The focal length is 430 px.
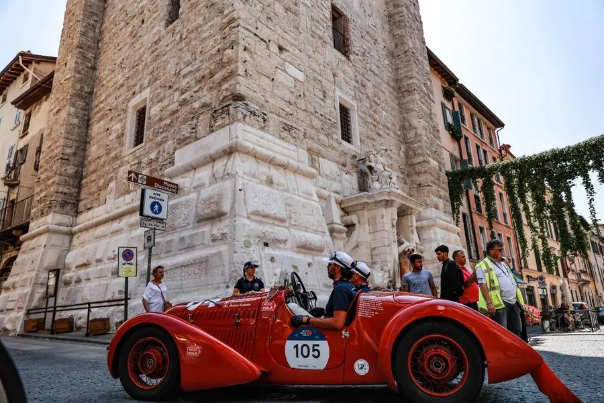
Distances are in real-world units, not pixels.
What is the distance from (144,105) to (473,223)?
17609mm

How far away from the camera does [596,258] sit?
5019 centimetres

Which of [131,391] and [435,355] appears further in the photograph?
[131,391]

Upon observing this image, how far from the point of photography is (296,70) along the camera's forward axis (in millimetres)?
9945

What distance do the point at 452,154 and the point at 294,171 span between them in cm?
1630

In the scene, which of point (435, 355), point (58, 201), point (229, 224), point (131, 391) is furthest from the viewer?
point (58, 201)

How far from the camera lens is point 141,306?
7.61 metres

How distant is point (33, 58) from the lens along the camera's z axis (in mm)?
21609

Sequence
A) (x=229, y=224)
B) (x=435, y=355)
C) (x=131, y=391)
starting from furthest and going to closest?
(x=229, y=224) → (x=131, y=391) → (x=435, y=355)

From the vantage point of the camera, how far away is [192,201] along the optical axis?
805 centimetres

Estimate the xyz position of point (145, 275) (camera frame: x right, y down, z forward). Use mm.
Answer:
(-2858, 1340, 7902)

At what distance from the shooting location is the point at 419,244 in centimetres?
1102

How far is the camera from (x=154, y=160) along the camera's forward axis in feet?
32.5

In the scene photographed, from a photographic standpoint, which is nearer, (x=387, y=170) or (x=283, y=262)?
(x=283, y=262)

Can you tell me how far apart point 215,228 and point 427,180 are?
8.03 m

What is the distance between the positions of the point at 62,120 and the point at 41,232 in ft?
11.5

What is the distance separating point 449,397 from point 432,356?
0.87ft

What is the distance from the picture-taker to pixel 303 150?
9.29m

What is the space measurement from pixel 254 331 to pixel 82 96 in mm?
12433

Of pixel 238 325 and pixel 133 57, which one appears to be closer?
pixel 238 325

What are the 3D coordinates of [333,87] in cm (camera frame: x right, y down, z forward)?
(84, -299, 1139)

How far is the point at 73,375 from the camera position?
457 centimetres

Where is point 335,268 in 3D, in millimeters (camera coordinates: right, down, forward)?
(277, 547, 3547)
